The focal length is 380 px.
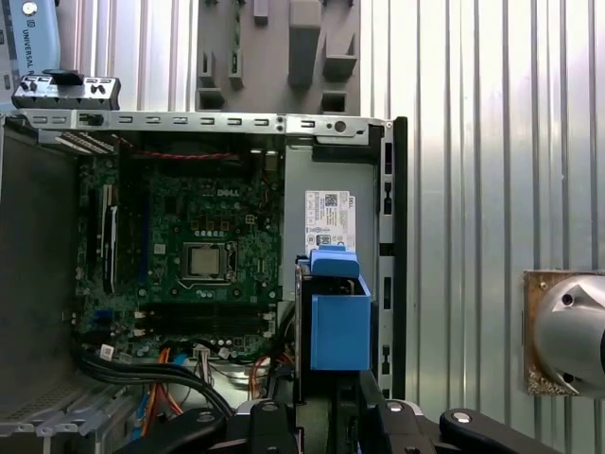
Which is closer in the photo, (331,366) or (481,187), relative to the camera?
(331,366)

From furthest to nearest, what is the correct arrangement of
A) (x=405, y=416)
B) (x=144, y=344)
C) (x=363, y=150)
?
(x=144, y=344) → (x=363, y=150) → (x=405, y=416)

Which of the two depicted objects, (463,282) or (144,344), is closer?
(144,344)

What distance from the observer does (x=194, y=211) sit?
453 millimetres

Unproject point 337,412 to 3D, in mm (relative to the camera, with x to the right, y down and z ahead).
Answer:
(12, 62, 127)

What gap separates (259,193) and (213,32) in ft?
0.712

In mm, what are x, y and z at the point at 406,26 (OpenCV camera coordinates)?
(137, -272, 492)

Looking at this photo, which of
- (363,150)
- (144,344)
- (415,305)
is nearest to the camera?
(363,150)

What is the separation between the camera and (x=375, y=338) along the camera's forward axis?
307 mm

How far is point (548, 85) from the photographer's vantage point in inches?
19.53

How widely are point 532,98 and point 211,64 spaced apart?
421 mm

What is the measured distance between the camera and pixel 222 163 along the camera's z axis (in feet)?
1.127

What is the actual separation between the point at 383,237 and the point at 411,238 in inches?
7.27

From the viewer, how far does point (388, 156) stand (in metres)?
0.313

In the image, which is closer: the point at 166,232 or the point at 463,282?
the point at 166,232

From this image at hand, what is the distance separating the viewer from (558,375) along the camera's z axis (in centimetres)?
44.8

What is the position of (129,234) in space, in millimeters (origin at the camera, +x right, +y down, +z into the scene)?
(-190, 3, 405)

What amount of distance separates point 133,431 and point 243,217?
25.8 centimetres

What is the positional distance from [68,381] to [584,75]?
753 millimetres

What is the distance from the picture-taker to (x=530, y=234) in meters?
0.486

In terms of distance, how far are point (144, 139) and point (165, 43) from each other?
0.768 ft

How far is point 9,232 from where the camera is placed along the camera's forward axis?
33.4cm

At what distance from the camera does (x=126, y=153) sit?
1.296ft
